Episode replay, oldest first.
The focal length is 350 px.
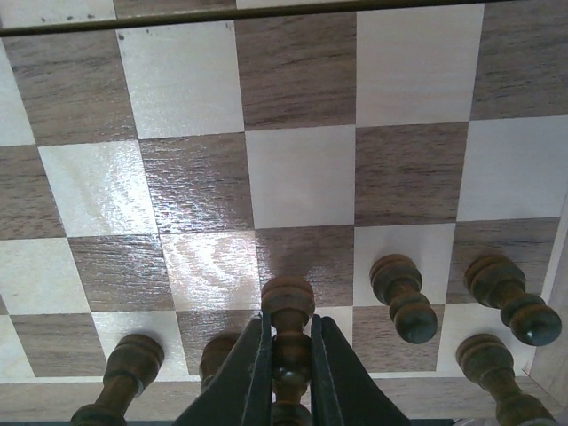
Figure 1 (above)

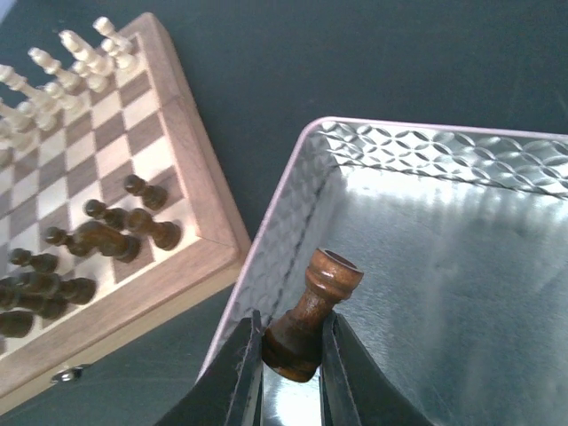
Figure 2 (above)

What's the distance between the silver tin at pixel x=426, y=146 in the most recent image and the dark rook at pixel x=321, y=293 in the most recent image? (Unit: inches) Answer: about 4.3 in
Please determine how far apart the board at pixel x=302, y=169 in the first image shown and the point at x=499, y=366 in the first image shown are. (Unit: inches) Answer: about 3.5 in
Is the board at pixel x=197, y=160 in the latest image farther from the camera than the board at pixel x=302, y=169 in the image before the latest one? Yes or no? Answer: yes
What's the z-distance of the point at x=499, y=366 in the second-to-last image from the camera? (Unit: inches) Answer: about 4.3 in
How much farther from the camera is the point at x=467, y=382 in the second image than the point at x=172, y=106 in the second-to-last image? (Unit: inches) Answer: 2.0 in
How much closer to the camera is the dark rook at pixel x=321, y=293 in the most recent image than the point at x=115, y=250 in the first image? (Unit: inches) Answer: 1.1 in
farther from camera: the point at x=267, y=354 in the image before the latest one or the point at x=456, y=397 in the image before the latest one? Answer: the point at x=456, y=397 in the image before the latest one
